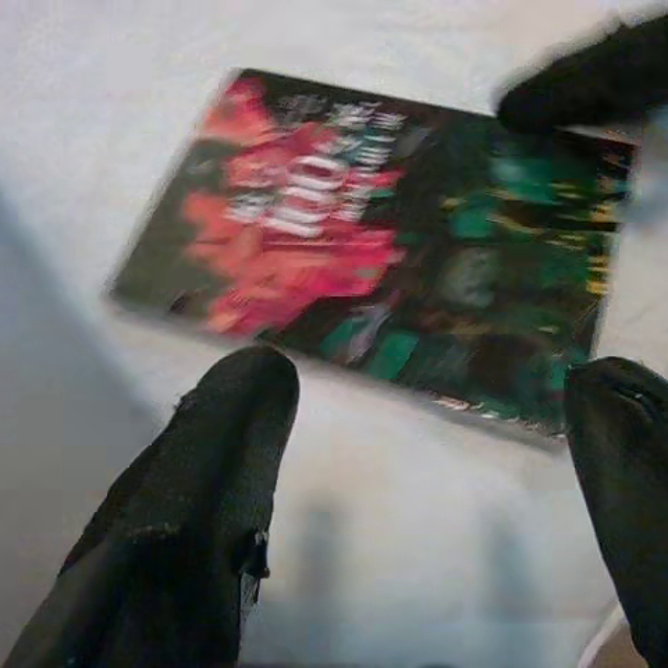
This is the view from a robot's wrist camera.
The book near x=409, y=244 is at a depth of 23.6 cm.
